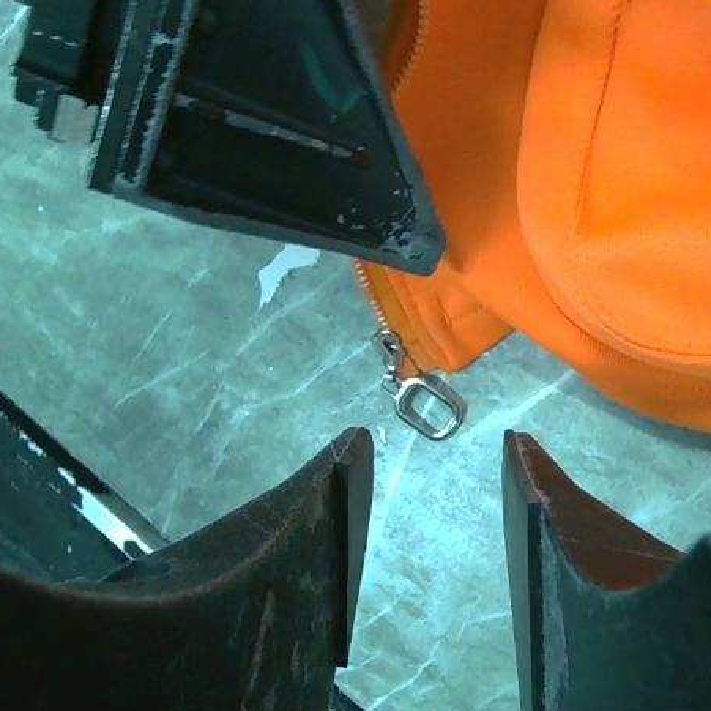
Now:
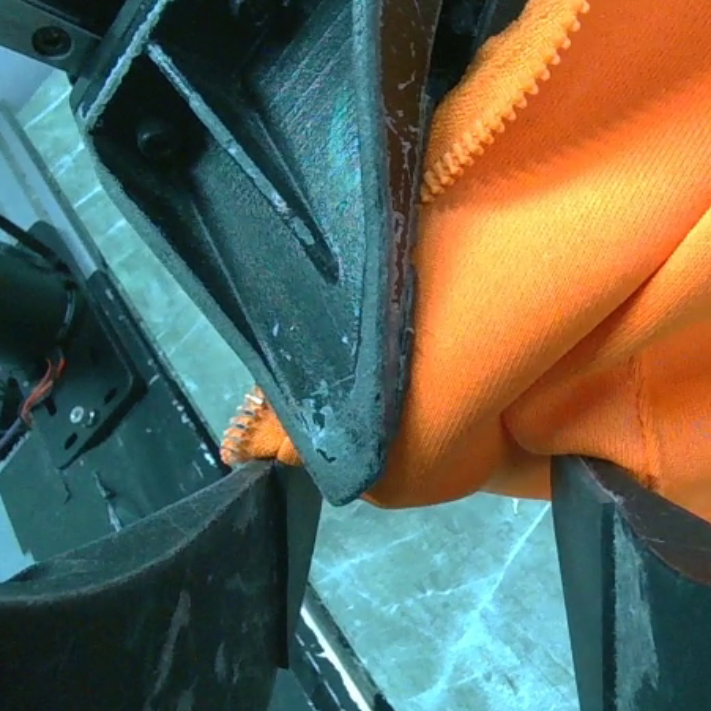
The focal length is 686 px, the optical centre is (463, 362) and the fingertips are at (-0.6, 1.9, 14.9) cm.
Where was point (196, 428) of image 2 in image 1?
[9, 416]
